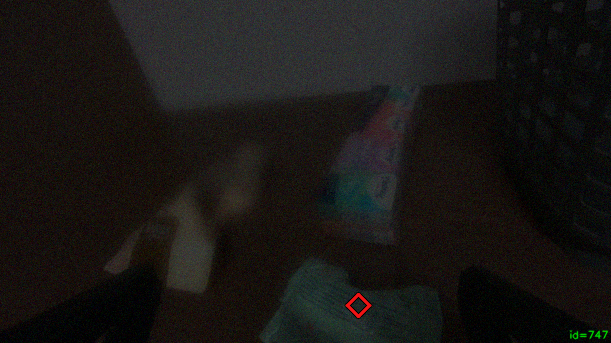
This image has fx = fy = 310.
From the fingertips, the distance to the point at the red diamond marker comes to 118 millimetres.
